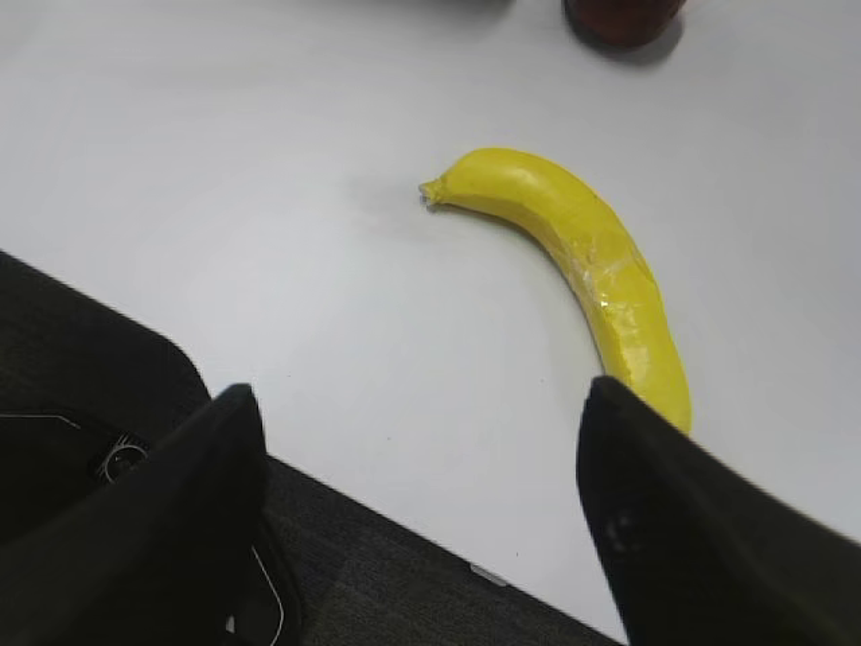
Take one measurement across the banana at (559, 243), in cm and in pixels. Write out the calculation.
Physical span ~ 13.2 cm
Endpoints: (465, 155), (677, 354)
Span in the image = sqrt((677 - 465)**2 + (354 - 155)**2) = 291 px
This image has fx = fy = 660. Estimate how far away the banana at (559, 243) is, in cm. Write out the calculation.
Distance = focal length * physical span / span in the image = 660 * 13.2 / 291 = 29.9 cm
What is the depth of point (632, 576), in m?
0.099
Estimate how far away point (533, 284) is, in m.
0.324
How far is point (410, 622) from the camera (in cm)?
107.4
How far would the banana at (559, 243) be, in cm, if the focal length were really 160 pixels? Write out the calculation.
Distance = focal length * physical span / span in the image = 160 * 13.2 / 291 = 7.3 cm
